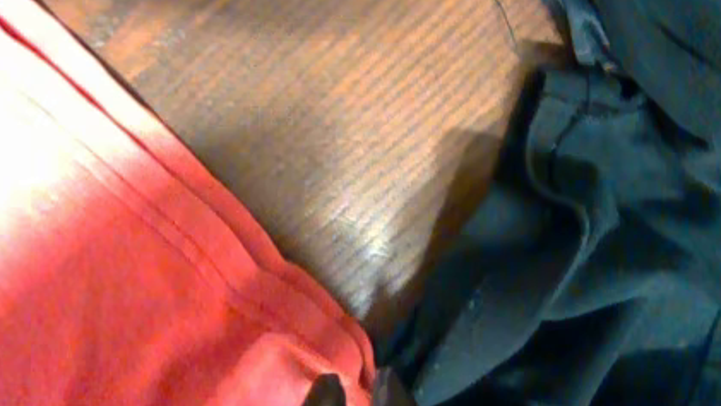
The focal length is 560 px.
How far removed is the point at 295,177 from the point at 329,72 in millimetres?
37

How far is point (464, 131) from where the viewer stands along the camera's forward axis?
0.194 meters

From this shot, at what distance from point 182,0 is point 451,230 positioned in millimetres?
119

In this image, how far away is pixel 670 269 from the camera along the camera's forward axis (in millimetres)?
178

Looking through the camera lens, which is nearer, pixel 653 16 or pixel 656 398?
pixel 653 16

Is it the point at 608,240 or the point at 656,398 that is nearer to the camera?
the point at 608,240

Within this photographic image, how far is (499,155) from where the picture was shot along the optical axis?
0.197 metres

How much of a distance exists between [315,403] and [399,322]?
130mm

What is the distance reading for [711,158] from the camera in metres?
0.174

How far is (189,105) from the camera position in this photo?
0.184 metres

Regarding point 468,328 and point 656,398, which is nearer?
point 468,328

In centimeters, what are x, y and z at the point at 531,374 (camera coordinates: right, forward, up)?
(5.9, 19.2, -6.0)

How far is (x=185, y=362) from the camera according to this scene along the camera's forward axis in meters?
0.199

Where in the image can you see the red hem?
(69, 333)

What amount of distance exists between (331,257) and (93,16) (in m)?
0.111

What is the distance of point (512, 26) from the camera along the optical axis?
18.8cm

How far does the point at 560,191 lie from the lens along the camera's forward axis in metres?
0.182

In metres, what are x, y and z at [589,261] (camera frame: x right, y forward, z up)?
(0.072, 0.174, -0.018)
